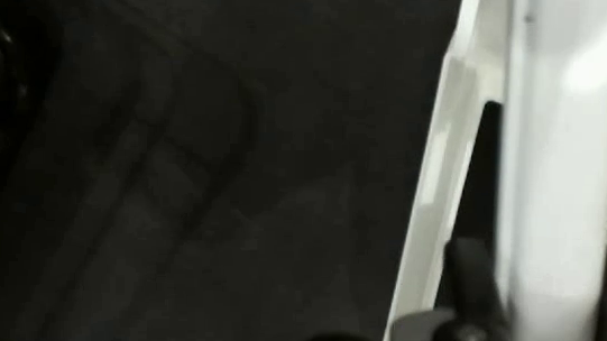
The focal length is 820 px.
Input: Estimate the camera's range to pixel (158, 113). Report lengths in centimeters.
Output: approx. 34.1 cm
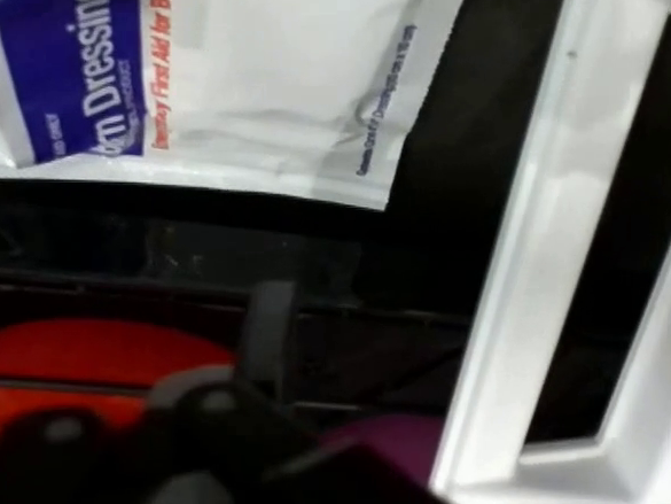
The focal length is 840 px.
Input: Estimate the camera's range to the slotted handle at (568, 190). Report lengths in centimeters.
Output: approx. 16.7 cm
